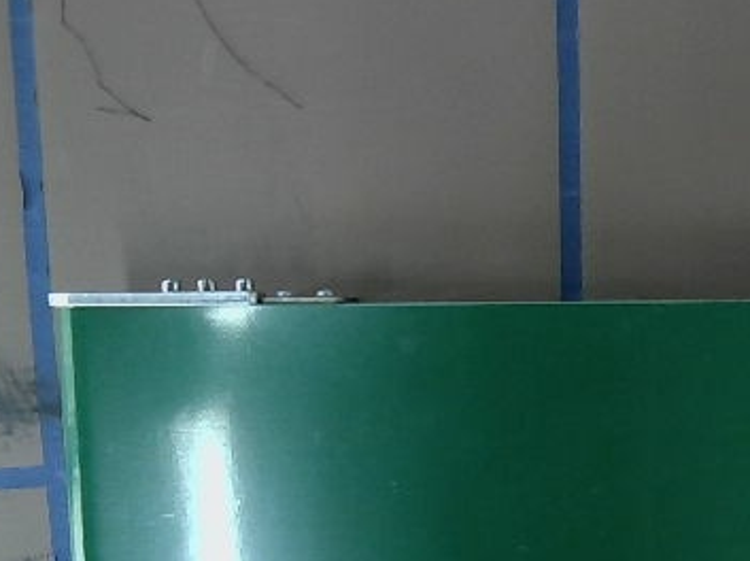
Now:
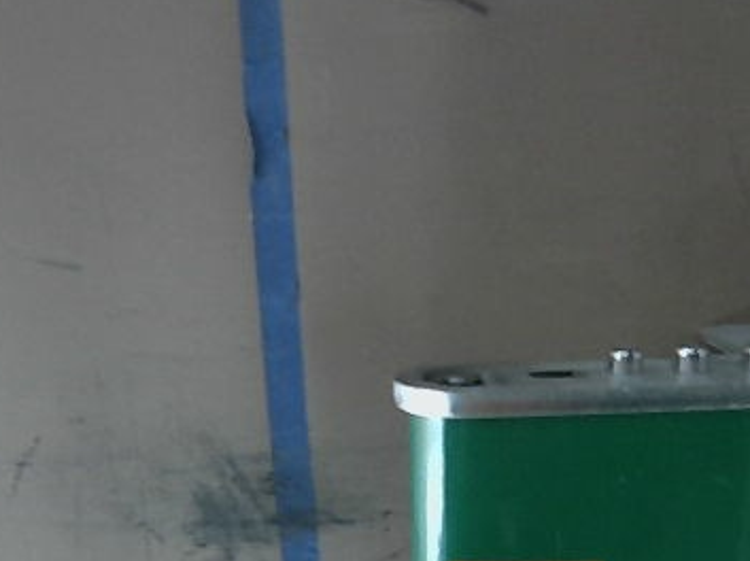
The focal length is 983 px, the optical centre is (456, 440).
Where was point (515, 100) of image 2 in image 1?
[169, 167]
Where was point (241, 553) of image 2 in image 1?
[16, 429]
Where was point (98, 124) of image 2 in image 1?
out of view
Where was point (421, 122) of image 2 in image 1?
[117, 178]
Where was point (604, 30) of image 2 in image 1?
[217, 129]
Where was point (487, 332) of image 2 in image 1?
hidden
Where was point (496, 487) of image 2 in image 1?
[91, 346]
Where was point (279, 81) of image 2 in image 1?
[38, 157]
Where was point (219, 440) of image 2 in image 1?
[5, 359]
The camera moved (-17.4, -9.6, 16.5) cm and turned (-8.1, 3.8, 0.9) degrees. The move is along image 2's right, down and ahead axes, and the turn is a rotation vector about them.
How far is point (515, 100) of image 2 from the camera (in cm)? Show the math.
Same point in image 1: (169, 167)
Lens distortion: small
Corrected for the turn = (169, 167) rotated by (8.1, -3.8, -0.9) degrees = (74, 7)
Disparity in x = 74 − 515 = -441 px
Pixels from centre = 74 − 456 = -382 px
Depth = (focal length × move right − pixels from centre × move ahead) ÷ disparity = (983 × (-17.4) − (-382) × 16.5) ÷ (-441) = (-17104.2 − (-6303)) ÷ (-441) = -10801.2 ÷ (-441) = 24.5 cm
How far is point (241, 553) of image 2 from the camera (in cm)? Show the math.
Same point in image 1: (16, 429)
Lens distortion: small
Corrected for the turn = (16, 429) rotated by (8.1, -3.8, -0.9) degrees = (-72, 294)
Disparity in x = -72 − 241 = -313 px
Pixels from centre = -72 − 456 = -528 px
Depth = (focal length × move right − pixels from centre × move ahead) ÷ disparity = (983 × (-17.4) − (-528) × 16.5) ÷ (-313) = (-17104.2 − (-8712)) ÷ (-313) = -8392.2 ÷ (-313) = 26.8 cm
